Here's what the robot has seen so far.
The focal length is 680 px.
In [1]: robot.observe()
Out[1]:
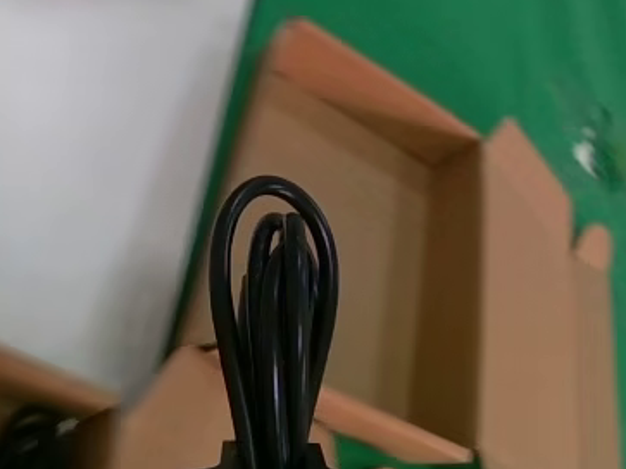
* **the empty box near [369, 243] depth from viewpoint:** 19.4in.
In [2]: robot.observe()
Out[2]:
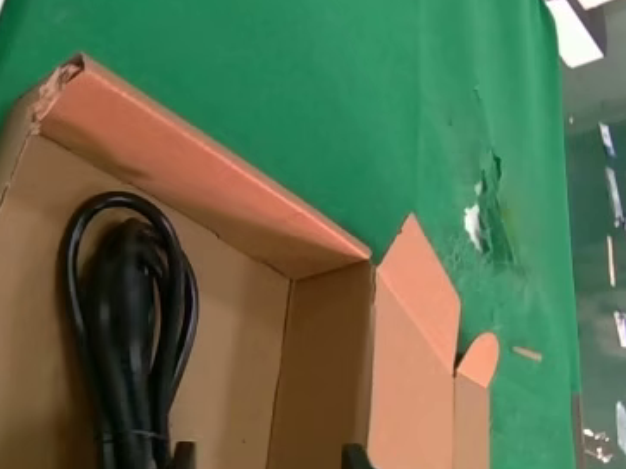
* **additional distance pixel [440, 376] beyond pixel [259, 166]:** 2.8in.
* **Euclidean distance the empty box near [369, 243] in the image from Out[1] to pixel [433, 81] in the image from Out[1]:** 7.8in.
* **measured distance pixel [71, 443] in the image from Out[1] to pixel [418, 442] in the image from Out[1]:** 7.7in.
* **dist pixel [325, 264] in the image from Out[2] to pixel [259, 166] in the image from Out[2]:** 2.6in.
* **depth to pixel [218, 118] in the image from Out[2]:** 13.7in.
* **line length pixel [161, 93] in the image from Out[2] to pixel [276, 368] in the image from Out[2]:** 5.8in.
